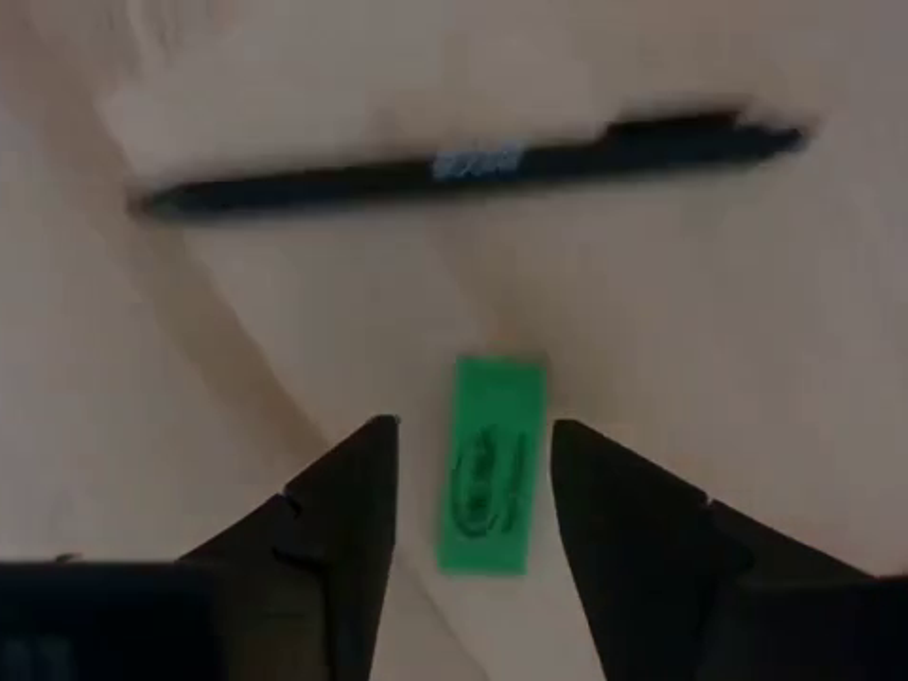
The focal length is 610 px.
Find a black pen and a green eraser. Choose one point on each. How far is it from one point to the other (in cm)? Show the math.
Black pen: at (464, 169), depth ≈ 13.2 cm
Green eraser: at (494, 464), depth ≈ 14.0 cm
Difference in the image plane ≈ 6.6 cm
Depth difference = 14.0 - 13.2 = 0.8 cm
Total distance = sqrt(difference in the image plane^2 + depth difference^2) = sqrt(6.6^2 + 0.8^2) = 6.6 cm
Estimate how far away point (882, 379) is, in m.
0.15
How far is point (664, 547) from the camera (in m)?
0.07
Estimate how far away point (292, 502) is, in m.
0.07
